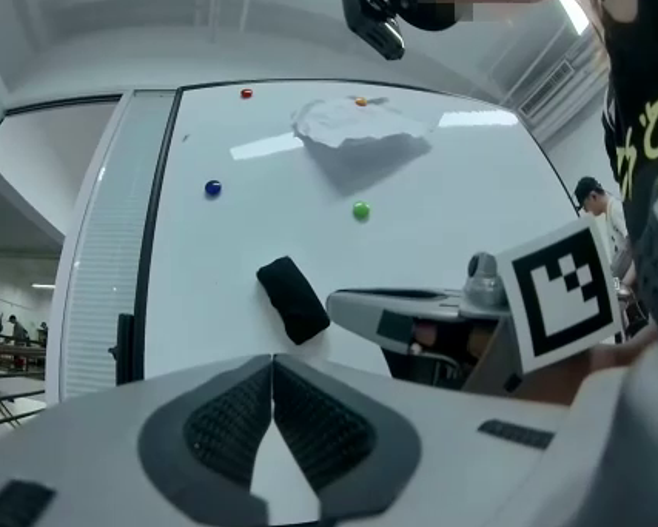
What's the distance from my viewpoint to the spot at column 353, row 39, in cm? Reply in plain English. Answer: The distance from the camera to the spot at column 353, row 39 is 145.9 centimetres.
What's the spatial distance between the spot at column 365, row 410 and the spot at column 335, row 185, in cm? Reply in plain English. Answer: A straight line from the spot at column 365, row 410 to the spot at column 335, row 185 would be 34.7 centimetres long.
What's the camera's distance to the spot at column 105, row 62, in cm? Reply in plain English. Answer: The spot at column 105, row 62 lies at roughly 60.4 centimetres from the camera.
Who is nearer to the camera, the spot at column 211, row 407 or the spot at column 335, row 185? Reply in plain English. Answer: Between the spot at column 211, row 407 and the spot at column 335, row 185, the one that comes first in depth is the spot at column 211, row 407.
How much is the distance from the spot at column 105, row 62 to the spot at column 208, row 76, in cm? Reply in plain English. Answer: The Euclidean distance from the spot at column 105, row 62 to the spot at column 208, row 76 measures 64.1 centimetres.
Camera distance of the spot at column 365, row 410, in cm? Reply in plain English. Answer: The camera's distance to the spot at column 365, row 410 comes out to 6.8 centimetres.
